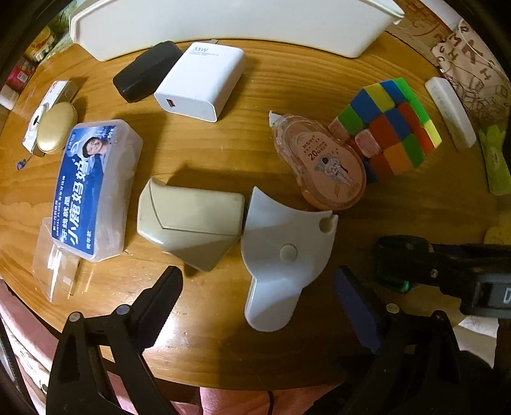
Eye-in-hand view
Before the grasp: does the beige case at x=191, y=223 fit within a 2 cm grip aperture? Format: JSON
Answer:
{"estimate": false}
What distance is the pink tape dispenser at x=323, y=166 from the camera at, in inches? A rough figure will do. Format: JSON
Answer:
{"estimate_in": 5}
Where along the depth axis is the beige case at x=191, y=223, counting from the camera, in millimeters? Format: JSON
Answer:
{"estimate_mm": 103}
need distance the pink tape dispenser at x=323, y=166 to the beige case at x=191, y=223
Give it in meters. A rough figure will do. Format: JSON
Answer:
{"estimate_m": 0.09}
